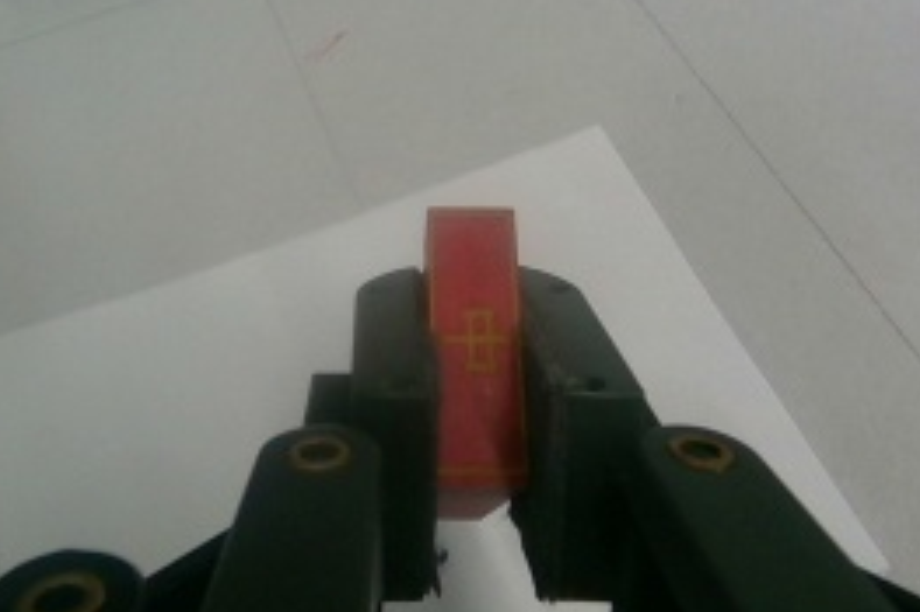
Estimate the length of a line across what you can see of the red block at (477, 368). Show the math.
Real span ≈ 3.8 cm
Edges: (469, 209), (486, 513)
Span in pixels = √((486 - 469)² + (513 - 209)²) = 304 px
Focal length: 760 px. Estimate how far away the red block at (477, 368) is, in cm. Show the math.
Distance = focal length × real span / span in pixels = 760 × 3.8 / 304 = 9.5 cm
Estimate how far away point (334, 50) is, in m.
0.203
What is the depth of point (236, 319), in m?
0.163
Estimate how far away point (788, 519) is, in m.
0.061
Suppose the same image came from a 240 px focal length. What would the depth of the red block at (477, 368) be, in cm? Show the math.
Distance = focal length × real span / span in pixels = 240 × 3.8 / 304 = 3.0 cm
